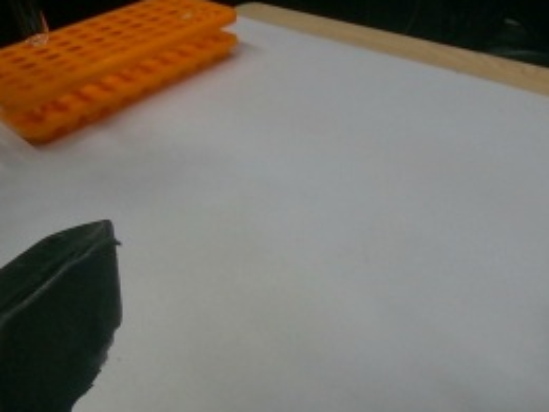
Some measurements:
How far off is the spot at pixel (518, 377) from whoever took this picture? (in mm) I'd estimate 197 millimeters.
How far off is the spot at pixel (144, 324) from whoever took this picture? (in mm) I'd estimate 244 millimeters.
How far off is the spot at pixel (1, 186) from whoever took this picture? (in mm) I'd estimate 358 millimeters.
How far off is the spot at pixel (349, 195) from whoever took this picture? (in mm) I'd estimate 305 millimeters.
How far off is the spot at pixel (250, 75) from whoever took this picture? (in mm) I'd estimate 463 millimeters.
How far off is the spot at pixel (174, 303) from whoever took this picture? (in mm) I'd estimate 252 millimeters.
